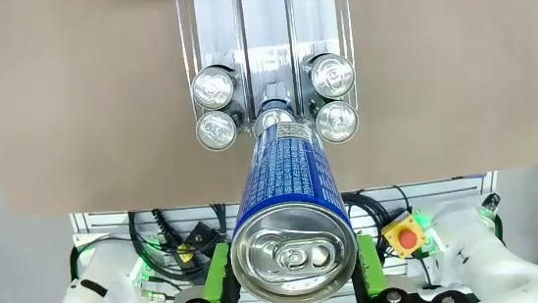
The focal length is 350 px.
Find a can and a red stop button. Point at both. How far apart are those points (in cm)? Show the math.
Can: at (274, 111), depth ≈ 41.8 cm
Red stop button: at (408, 238), depth ≈ 68.9 cm
Offset across the image ≈ 34.7 cm
Depth offset = 68.9 − 41.8 = 27.1 cm
Distance = √(offset across the image² + depth offset²) = √(34.7² + 27.1²) = 44.0 cm
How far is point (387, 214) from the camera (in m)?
0.775
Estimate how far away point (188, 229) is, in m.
0.803
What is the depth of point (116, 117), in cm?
56.3
